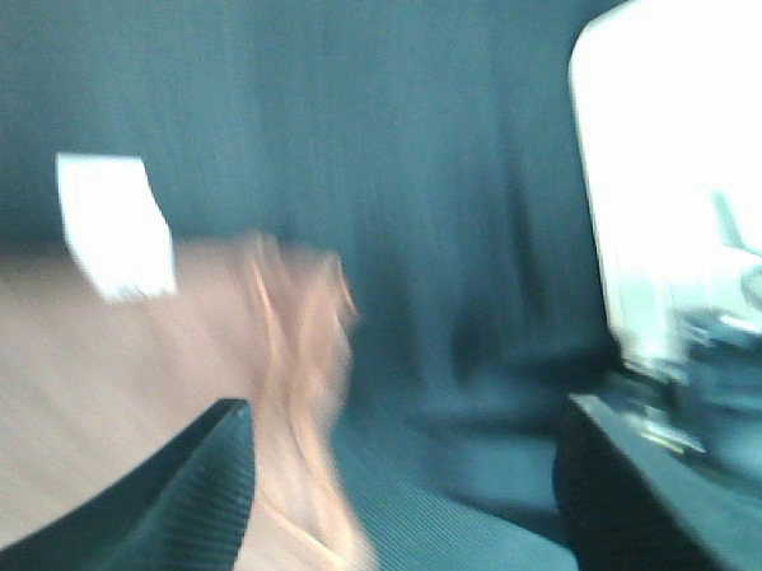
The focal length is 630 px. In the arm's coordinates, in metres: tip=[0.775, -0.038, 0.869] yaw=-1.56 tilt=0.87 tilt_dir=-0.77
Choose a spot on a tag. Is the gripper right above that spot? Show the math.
Tag: at (115, 225)
Spot straight below the gripper: (143, 426)
Offset right in the picture: about -0.017 m
Offset up in the picture: about 0.070 m
Picture right, in the arm's axes = (cos(yaw), sin(yaw)) = (cos(-1.56), sin(-1.56)) = (0.011, -1.000)
Picture up, in the arm's axes = (-sin(yaw), cos(yaw)) = (1.000, 0.011)
Move = offset right * picture right + offset up * picture up = -0.017 * (0.011, -1.000) + 0.070 * (1.000, 0.011) = (0.070, 0.018) m
Target = tip + move = (0.775, -0.038) + (0.070, 0.018) = (0.845, -0.020) m
Distance to move = sqrt(0.070^2 + 0.018^2) = 0.072 m
Lined up (within 0.02 m)? 0.072 >= 0.02, so no
